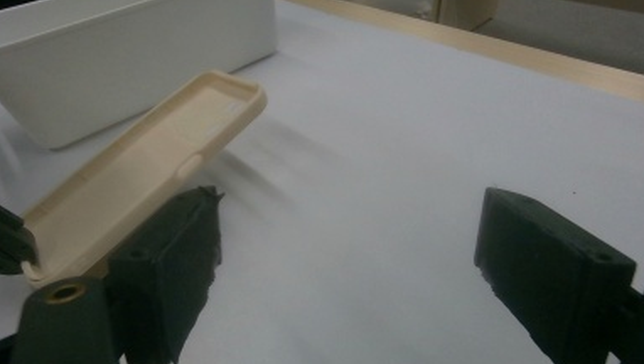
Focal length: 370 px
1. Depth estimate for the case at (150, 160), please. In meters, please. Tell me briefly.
Looks like 0.239m.
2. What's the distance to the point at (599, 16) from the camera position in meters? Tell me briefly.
Roughly 2.056m.
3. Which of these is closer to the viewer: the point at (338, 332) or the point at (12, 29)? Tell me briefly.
The closer one is the point at (338, 332).
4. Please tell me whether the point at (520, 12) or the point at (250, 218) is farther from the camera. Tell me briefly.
It's the point at (520, 12).
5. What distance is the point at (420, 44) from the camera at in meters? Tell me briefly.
I'd estimate 0.419m.
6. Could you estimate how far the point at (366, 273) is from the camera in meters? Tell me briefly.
About 0.213m.
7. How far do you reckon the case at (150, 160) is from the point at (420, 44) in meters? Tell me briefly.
Looks like 0.321m.
